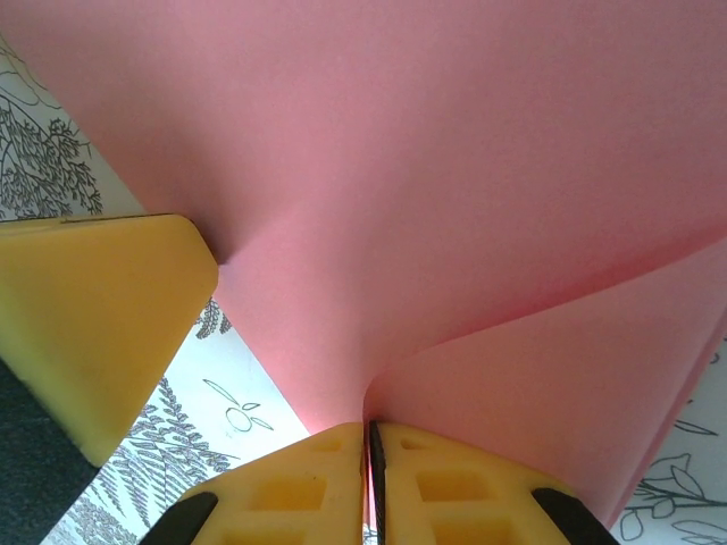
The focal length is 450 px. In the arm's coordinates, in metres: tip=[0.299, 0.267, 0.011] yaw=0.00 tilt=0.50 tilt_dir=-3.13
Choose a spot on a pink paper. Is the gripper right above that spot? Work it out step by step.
Pink paper: pixel (407, 176)
Where the gripper would land: (374, 438)
Offset right in the picture ≈ 0.007 m
Offset up in the picture ≈ 0.057 m
Picture right, in the arm's axes = (cos(yaw), sin(yaw)) = (cos(0.00), sin(0.00)) = (1.000, 0.000)
Picture up, in the arm's axes = (-sin(yaw), cos(yaw)) = (0.000, 1.000)
Move = offset right × picture right + offset up × picture up = 0.007 × (1.000, 0.000) + 0.057 × (0.000, 1.000) = (0.007, 0.057) m
Goal = tip + move = (0.299, 0.267) + (0.007, 0.057) = (0.306, 0.324) m
Length of the move = √(0.007² + 0.057²) = 0.057 m
Lined up (within 0.02 m)? 0.057 ≥ 0.02, so no
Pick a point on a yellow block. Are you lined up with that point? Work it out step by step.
Yellow block: pixel (105, 295)
Where the gripper would land: (374, 438)
Offset right in the picture ≈ -0.028 m
Offset up in the picture ≈ 0.042 m
Picture right, in the arm's axes = (cos(yaw), sin(yaw)) = (cos(0.00), sin(0.00)) = (1.000, 0.000)
Picture up, in the arm's axes = (-sin(yaw), cos(yaw)) = (0.000, 1.000)
Move = offset right × picture right + offset up × picture up = -0.028 × (1.000, 0.000) + 0.042 × (0.000, 1.000) = (-0.028, 0.042) m
Goal = tip + move = (0.299, 0.267) + (-0.028, 0.042) = (0.271, 0.309) m
Length of the move = √((-0.028)² + 0.042²) = 0.050 m
Lined up (within 0.02 m)? 0.050 ≥ 0.02, so no
